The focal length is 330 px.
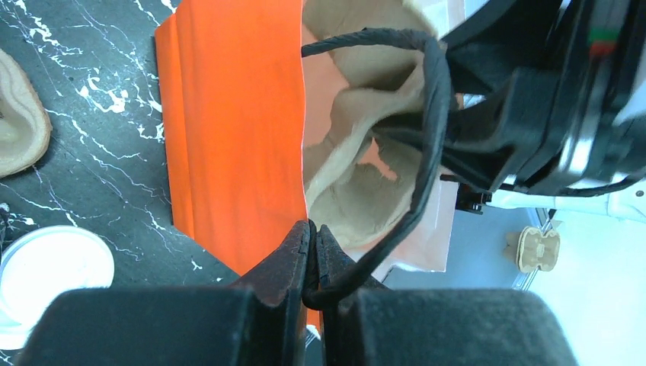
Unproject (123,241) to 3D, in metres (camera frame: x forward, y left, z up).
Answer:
(0.345, 0.205, -0.058)

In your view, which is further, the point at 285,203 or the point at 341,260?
the point at 285,203

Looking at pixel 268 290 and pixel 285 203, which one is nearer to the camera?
pixel 268 290

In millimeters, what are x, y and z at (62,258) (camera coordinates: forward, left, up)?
(298, 234, -66)

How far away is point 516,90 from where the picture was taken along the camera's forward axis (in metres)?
0.095

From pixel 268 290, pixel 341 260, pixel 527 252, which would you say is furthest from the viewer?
pixel 527 252

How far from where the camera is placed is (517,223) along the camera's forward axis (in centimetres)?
81.5

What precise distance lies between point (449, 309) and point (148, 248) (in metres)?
0.387

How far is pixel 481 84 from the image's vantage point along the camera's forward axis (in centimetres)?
17.9

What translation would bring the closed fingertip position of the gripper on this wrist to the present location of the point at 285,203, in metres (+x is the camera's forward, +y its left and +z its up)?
(0.006, 0.013, 0.009)

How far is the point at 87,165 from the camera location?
322 mm

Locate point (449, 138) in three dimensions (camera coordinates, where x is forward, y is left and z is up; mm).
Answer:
(142, -57, 21)

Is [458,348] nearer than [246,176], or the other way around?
[458,348]

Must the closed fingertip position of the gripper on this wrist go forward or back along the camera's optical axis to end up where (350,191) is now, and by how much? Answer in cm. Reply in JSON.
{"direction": "forward", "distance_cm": 6.8}

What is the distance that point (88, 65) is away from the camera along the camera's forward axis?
316 mm

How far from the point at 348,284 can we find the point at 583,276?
3.598 feet

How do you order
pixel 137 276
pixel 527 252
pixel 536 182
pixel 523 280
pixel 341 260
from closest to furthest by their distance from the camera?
1. pixel 341 260
2. pixel 536 182
3. pixel 137 276
4. pixel 527 252
5. pixel 523 280

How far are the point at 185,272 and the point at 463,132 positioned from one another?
0.352 m

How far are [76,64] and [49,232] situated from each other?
16.0 cm

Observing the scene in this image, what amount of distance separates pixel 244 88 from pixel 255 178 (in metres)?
0.051

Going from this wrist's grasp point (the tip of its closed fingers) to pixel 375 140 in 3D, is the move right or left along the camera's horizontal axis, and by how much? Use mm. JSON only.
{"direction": "right", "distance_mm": 41}

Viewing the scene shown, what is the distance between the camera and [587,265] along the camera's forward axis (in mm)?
879

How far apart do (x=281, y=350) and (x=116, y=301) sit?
0.102 feet

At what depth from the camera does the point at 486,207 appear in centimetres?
72.7

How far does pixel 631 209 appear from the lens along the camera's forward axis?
0.336m

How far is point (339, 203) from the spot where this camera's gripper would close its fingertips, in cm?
6.5

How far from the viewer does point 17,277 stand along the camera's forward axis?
0.916ft
